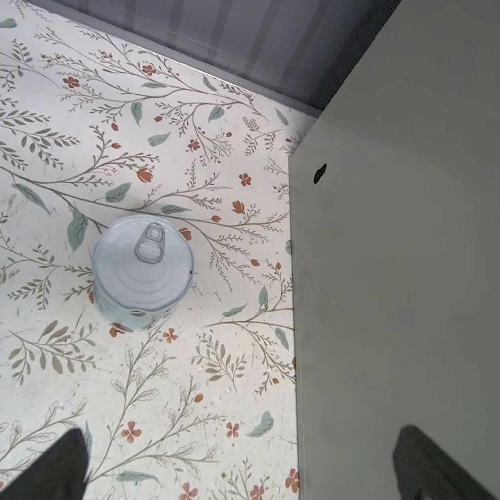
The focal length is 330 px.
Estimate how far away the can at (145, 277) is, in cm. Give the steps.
Real size ≈ 7.2 cm
Endpoints: (98, 241), (178, 302)
Apparent size = √((178 − 98)² + (302 − 241)²) = 101 px
Depth = focal length × real size / apparent size = 330 × 7.2 / 101 = 23.5 cm
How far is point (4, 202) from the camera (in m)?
0.288
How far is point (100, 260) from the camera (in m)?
0.240
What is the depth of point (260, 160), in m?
0.419
